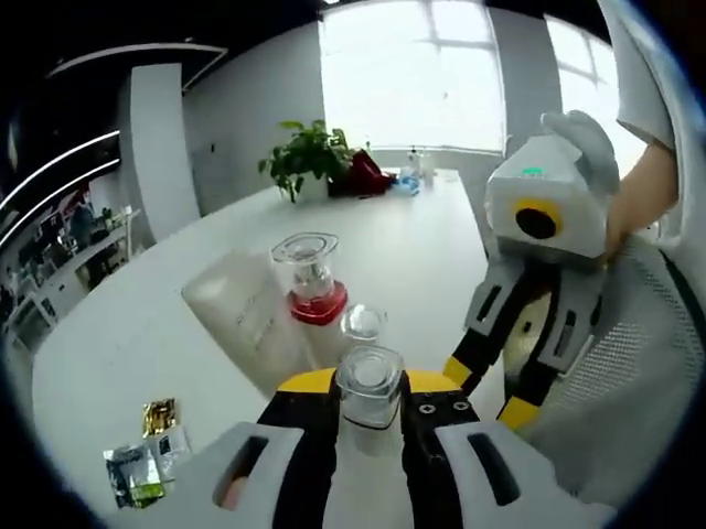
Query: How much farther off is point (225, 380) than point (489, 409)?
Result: 5.3 centimeters
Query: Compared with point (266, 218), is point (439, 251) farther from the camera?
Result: no
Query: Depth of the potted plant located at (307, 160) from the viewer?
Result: 77.0 centimeters
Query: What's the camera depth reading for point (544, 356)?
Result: 9.0 centimeters
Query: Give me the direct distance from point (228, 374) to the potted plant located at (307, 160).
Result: 74.0 centimeters
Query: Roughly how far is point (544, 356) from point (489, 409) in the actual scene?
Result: 13.1 centimeters
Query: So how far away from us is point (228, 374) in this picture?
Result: 23.6 centimeters
